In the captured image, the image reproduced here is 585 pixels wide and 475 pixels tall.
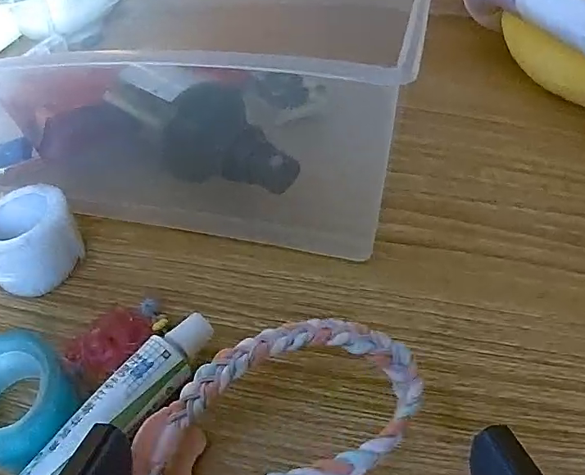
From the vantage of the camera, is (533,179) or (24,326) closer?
(24,326)

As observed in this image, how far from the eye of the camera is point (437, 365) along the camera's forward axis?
14.4 cm

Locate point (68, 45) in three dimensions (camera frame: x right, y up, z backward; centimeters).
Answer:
(-15.7, 14.0, -31.7)

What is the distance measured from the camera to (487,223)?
7.37 inches

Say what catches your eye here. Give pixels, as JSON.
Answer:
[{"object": "braided pastel bracelet", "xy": [308, 406]}]

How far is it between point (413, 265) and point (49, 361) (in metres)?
0.122

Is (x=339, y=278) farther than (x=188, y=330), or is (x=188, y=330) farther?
(x=339, y=278)

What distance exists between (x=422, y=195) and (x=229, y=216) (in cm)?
7.8

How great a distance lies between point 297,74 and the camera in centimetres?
12.7

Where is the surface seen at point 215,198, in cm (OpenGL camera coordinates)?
(-2.6, 1.4, -17.2)

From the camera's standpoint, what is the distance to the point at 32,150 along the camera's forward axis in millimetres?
178

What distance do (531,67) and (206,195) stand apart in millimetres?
191

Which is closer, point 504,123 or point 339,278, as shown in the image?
point 339,278

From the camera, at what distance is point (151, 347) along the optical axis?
13.2cm

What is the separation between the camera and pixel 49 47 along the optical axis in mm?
307

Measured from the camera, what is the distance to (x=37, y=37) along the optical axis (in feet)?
0.995

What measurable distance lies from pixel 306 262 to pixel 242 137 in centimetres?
5.2

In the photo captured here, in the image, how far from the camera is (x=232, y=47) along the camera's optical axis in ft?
0.967
